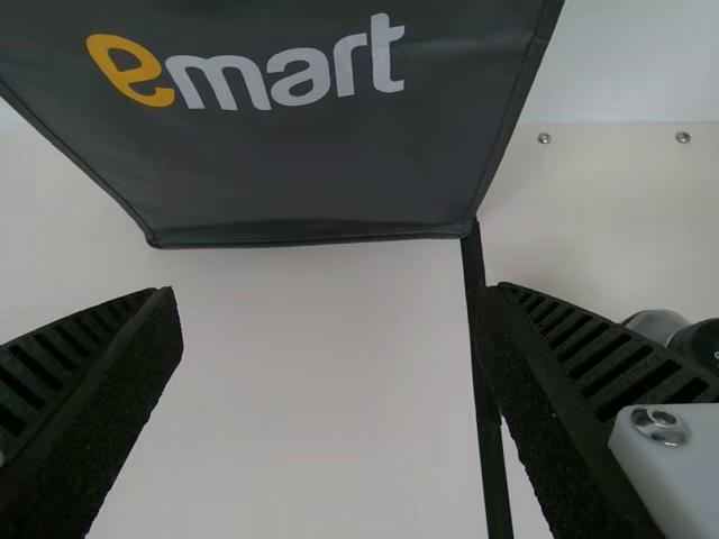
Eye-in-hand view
From the viewpoint of this photo, pixel (378, 152) is 0.280 metres away.
From the viewpoint of this photo, pixel (41, 408) is 0.072 metres away.
Relative to pixel (331, 445), pixel (464, 280) is further back by 0.051 metres.
Of the two, pixel (310, 65) and pixel (26, 274), the one nearest the camera is pixel (310, 65).
